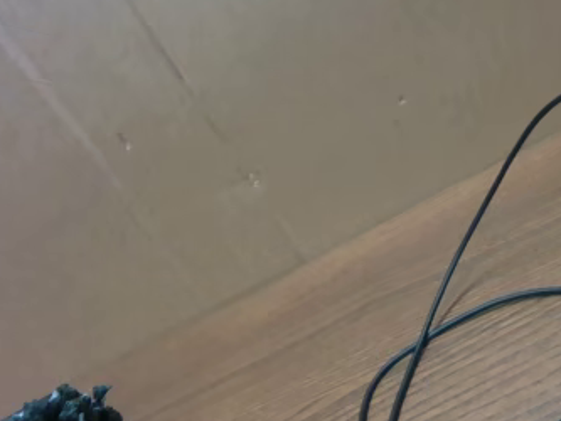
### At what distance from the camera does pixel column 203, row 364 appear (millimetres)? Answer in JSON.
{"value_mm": 604}

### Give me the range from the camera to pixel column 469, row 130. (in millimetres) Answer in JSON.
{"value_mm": 585}

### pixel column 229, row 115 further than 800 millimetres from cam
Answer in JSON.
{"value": false}

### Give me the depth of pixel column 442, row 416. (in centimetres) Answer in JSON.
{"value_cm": 33.4}

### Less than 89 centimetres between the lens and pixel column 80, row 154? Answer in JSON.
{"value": true}

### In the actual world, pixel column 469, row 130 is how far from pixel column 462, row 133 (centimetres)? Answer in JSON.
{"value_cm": 0.8}

